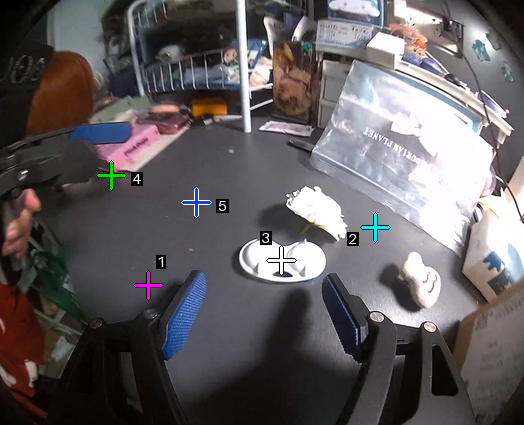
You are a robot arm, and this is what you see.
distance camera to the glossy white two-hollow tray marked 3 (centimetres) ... 14
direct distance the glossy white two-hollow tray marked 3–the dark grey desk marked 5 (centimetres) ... 11
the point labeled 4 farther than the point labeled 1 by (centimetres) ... 11
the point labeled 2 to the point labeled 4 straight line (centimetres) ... 37
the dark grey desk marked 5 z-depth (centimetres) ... 20
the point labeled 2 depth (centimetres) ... 17
